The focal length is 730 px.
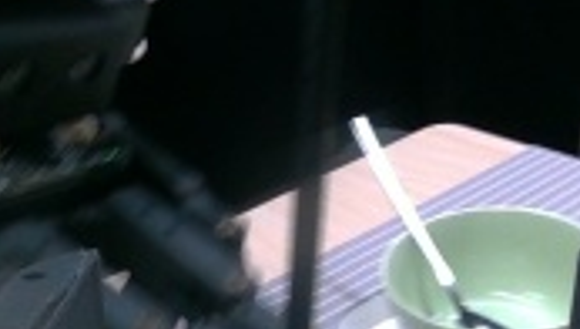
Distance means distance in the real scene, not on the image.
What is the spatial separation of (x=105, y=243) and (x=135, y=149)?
2.6 cm

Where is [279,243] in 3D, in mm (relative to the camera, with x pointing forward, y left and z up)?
(573, 8, -63)

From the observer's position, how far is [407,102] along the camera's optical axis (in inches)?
50.33

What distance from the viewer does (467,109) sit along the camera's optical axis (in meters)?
1.355

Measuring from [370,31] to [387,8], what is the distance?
4.4cm

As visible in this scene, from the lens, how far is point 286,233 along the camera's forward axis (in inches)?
23.07

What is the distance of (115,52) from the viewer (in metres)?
0.177

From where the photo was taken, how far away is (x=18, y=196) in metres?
0.167

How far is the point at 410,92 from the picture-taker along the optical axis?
1.274 meters

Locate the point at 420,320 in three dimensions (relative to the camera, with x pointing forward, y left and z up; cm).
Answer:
(35.2, -6.4, -7.6)

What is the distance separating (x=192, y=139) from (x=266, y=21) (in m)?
0.193

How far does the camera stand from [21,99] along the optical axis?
165 millimetres

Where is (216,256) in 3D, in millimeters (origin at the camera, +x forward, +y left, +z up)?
(166, 17, -21)

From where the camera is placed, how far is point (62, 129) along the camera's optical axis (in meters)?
0.182

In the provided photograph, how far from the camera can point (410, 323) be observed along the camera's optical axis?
0.362 metres

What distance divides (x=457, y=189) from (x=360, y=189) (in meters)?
0.082
